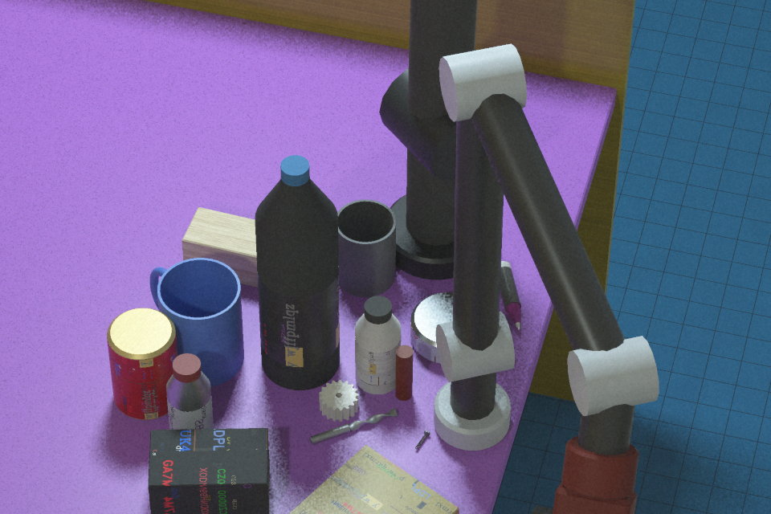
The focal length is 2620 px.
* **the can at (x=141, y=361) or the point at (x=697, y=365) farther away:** The point at (x=697, y=365).
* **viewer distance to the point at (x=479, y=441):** 284 cm.
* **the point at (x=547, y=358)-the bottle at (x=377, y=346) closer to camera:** The bottle at (x=377, y=346).
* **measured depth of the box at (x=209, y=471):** 274 cm.
